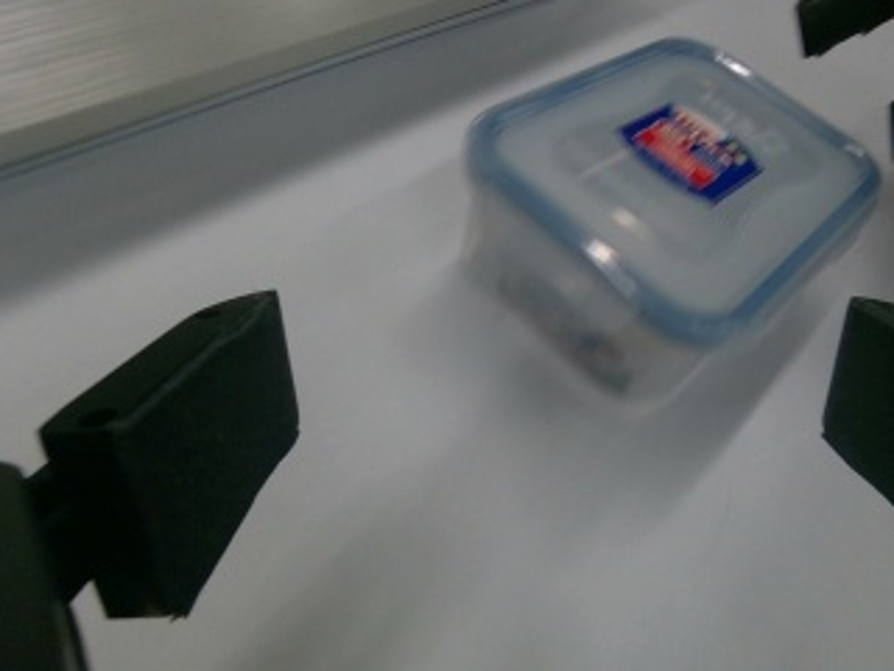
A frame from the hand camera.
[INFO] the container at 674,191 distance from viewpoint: 16 centimetres.
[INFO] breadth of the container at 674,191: 9 centimetres.
